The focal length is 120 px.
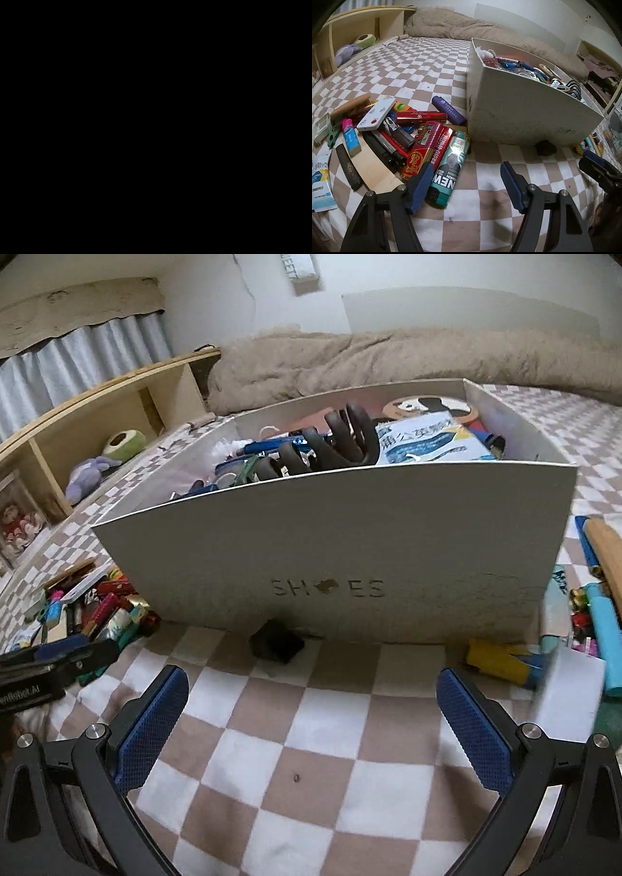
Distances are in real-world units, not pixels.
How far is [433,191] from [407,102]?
167 mm

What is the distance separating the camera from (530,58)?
28.0 cm

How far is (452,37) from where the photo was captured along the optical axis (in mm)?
691

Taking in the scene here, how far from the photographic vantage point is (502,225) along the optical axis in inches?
3.89

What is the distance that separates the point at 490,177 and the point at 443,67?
0.340 meters

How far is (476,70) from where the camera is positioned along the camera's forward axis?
127mm

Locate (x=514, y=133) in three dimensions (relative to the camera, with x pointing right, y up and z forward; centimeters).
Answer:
(7.0, -0.1, 16.3)

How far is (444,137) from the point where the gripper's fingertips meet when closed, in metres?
0.038

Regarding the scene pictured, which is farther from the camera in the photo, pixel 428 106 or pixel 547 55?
pixel 547 55

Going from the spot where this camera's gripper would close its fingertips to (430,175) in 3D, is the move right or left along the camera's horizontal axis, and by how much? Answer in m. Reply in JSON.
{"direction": "left", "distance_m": 0.031}

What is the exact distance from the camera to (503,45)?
260 mm

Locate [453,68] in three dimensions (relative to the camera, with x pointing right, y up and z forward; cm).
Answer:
(-3.9, 20.2, 33.4)

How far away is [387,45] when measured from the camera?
1.483ft

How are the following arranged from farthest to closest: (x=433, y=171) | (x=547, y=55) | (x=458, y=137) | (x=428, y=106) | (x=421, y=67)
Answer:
1. (x=547, y=55)
2. (x=421, y=67)
3. (x=428, y=106)
4. (x=458, y=137)
5. (x=433, y=171)

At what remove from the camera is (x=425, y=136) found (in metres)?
0.125

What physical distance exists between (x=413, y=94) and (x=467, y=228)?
23.9 cm

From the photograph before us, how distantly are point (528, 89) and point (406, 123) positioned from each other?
16.0 cm

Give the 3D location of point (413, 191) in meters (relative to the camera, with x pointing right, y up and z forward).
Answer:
(-0.036, -0.040, 0.068)

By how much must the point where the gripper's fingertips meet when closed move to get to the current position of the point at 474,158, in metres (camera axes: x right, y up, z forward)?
(0.011, 0.001, 0.025)

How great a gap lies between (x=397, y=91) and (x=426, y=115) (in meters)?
0.116

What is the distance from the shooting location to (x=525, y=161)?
16.1 cm

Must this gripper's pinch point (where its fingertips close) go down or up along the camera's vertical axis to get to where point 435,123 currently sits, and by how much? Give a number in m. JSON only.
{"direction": "up", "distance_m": 0.045}

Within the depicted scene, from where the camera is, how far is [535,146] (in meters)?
0.186

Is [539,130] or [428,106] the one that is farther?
[428,106]

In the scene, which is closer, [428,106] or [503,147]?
[503,147]

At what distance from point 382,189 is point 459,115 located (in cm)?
15.3

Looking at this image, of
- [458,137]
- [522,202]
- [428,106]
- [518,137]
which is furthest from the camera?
[428,106]
